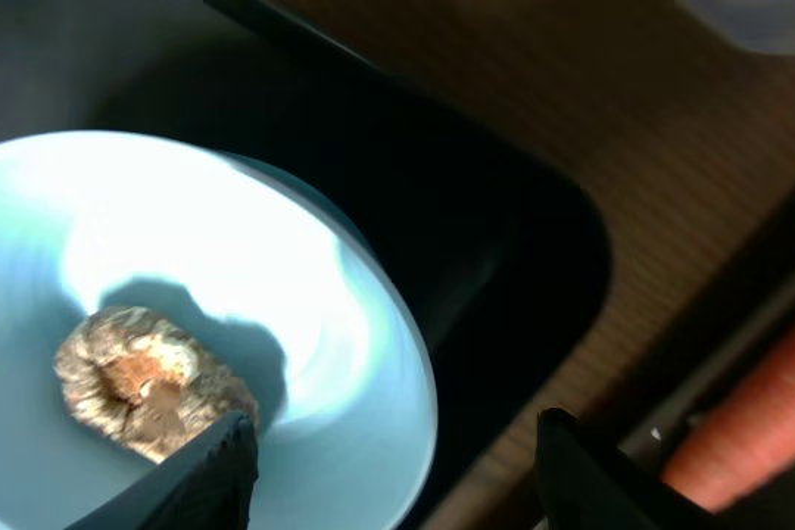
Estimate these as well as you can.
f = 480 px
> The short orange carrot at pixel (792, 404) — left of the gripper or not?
No.
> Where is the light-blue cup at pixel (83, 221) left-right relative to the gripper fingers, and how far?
Left by 8.2 centimetres.
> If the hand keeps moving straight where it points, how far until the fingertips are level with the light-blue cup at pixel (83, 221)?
4.7 centimetres.
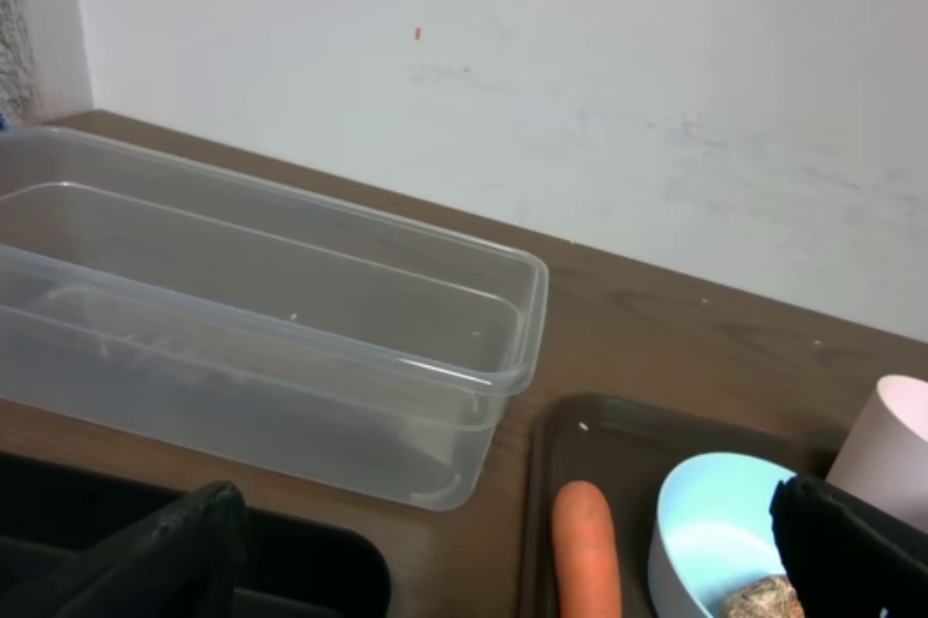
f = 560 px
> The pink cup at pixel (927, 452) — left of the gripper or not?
No.
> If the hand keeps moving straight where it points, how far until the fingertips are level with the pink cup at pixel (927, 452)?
15.4 centimetres.
